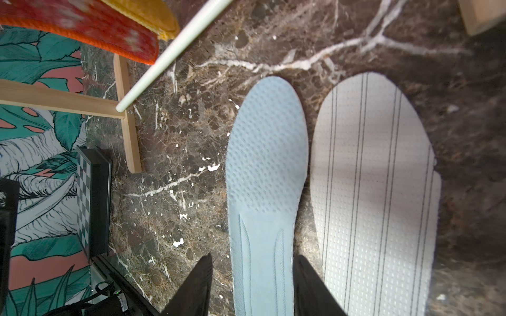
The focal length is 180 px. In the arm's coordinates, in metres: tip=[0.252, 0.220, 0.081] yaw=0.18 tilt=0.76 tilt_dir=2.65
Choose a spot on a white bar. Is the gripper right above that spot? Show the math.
White bar: pixel (180, 46)
Spot straight below the gripper: (301, 224)
Error right in the image: about -0.134 m
Error up in the image: about 0.172 m
Image right, in the arm's axes = (cos(yaw), sin(yaw)) = (cos(0.18), sin(0.18)) = (0.984, 0.179)
Image up, in the arm's axes = (-sin(yaw), cos(yaw)) = (-0.179, 0.984)
Move = error right * image right + error up * image up = -0.134 * (0.984, 0.179) + 0.172 * (-0.179, 0.984) = (-0.163, 0.145) m
Goal = tip + move = (0.252, 0.220) + (-0.163, 0.145) = (0.089, 0.365) m
Distance to move = sqrt((-0.163)^2 + 0.145^2) = 0.218 m
Lined up (within 0.02 m)? 0.218 >= 0.02, so no
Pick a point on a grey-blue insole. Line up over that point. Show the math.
Grey-blue insole: pixel (266, 167)
Spot straight below the gripper: (301, 224)
Error right in the image: about -0.032 m
Error up in the image: about 0.044 m
Image right, in the arm's axes = (cos(yaw), sin(yaw)) = (cos(0.18), sin(0.18)) = (0.984, 0.179)
Image up, in the arm's axes = (-sin(yaw), cos(yaw)) = (-0.179, 0.984)
Move = error right * image right + error up * image up = -0.032 * (0.984, 0.179) + 0.044 * (-0.179, 0.984) = (-0.039, 0.038) m
Goal = tip + move = (0.252, 0.220) + (-0.039, 0.038) = (0.213, 0.258) m
Distance to move = sqrt((-0.039)^2 + 0.038^2) = 0.054 m
Lined up before moving (within 0.02 m)? 0.054 >= 0.02, so no
